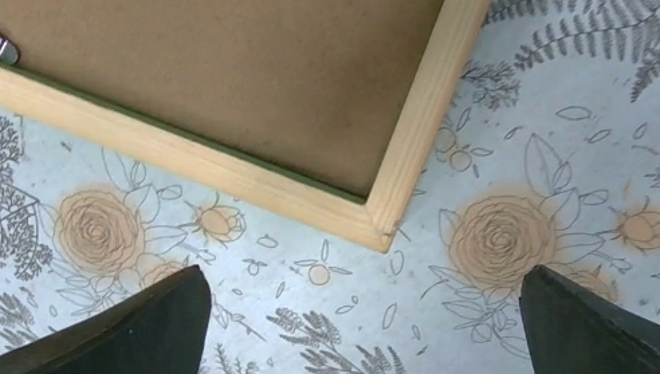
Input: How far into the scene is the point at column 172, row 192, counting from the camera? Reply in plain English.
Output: 9.8 inches, roughly.
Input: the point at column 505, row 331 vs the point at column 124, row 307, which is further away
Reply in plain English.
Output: The farther one is the point at column 505, row 331.
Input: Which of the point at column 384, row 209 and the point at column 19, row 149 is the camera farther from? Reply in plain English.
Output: The point at column 19, row 149 is more distant.
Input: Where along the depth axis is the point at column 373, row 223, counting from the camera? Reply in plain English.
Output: Somewhere near 8.5 inches.
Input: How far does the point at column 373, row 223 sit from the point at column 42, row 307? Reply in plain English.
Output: Straight line: 6.4 inches.
